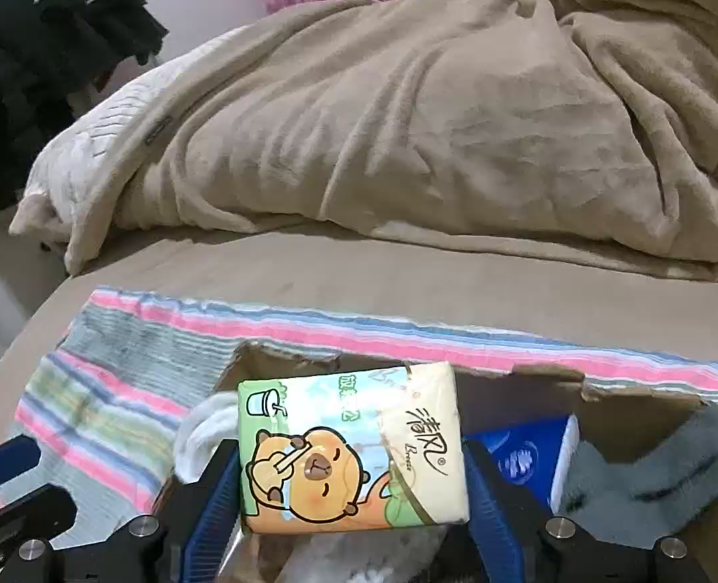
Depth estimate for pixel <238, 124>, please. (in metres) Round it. 0.43 metres
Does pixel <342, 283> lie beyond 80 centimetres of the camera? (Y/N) N
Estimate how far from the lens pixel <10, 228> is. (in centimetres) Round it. 51 centimetres
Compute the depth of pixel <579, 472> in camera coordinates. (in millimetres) 140 millimetres
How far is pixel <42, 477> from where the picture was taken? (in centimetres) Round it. 25 centimetres
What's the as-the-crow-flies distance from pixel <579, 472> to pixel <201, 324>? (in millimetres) 307 millimetres
